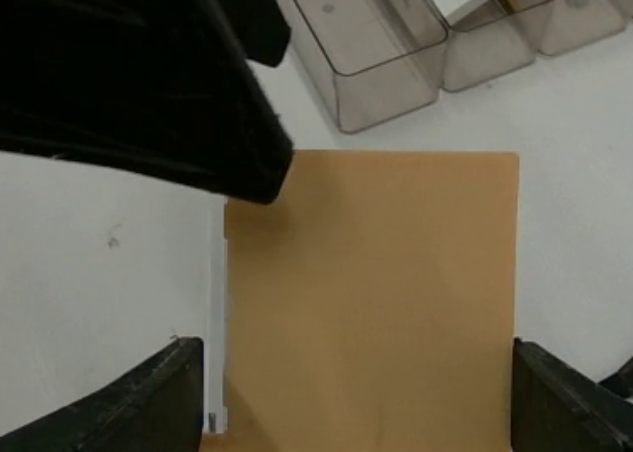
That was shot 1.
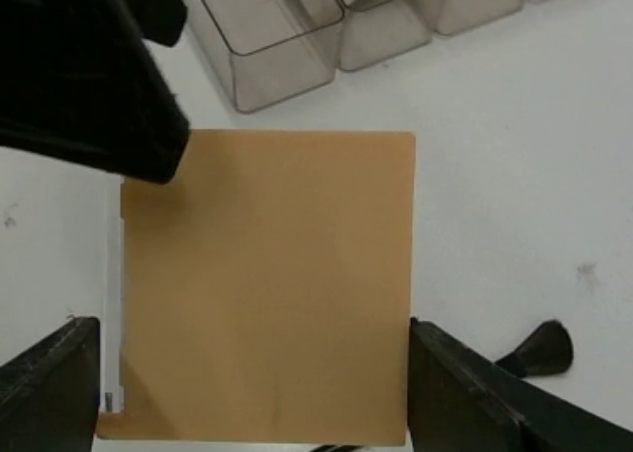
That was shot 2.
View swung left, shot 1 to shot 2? no
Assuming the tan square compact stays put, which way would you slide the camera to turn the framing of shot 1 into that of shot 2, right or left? right
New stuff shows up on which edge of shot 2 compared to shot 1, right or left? right
